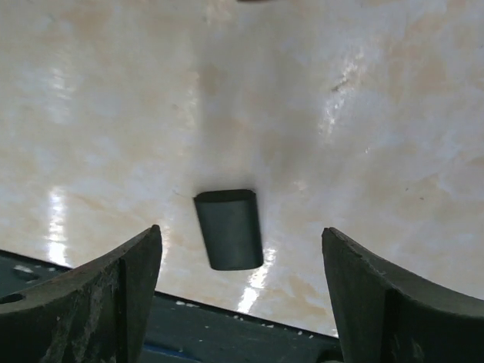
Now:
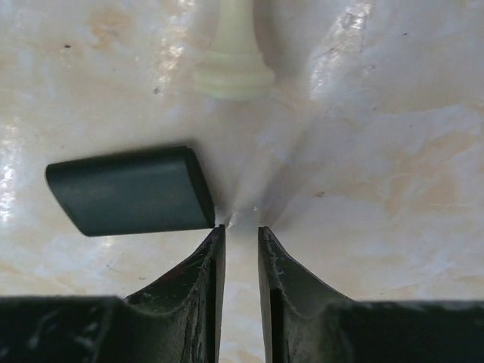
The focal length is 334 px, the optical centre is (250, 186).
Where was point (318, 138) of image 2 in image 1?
[324, 37]
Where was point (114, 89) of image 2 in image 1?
[175, 23]
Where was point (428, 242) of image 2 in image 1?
[434, 125]
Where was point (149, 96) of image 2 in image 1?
[199, 24]
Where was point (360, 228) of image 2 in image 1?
[373, 119]
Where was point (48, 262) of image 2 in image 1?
[127, 194]
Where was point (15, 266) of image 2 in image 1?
[101, 203]
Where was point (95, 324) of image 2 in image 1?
on the gripper
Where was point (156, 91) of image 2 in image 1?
[204, 19]
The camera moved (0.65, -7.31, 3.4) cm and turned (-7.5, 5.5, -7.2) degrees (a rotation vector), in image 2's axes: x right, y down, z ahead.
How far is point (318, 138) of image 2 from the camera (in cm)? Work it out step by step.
In image 1: (324, 37)
Lens distortion: small
Without the rotation = (324, 37) rotated by (7.5, -5.5, 7.2) degrees = (317, -6)
Disparity in y = -6 - 138 = -144 px
Pixels from centre = -6 - 186 = -192 px
Depth = (focal length * move down - pixels from centre * move ahead) / disparity = (334 * (-7.31) - (-192) * 3.4) / (-144) = (-2441.54 - (-652.8)) / (-144) = -1788.74 / (-144) = 12.4 cm
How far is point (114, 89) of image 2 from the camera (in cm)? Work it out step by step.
In image 1: (175, 23)
Lens distortion: small
Without the rotation = (175, 23) rotated by (7.5, -5.5, 7.2) degrees = (159, -52)
Disparity in y = -52 - 89 = -141 px
Pixels from centre = -52 - 186 = -238 px
Depth = (focal length * move down - pixels from centre * move ahead) / disparity = (334 * (-7.31) - (-238) * 3.4) / (-141) = (-2441.54 - (-809.2)) / (-141) = -1632.34 / (-141) = 11.6 cm
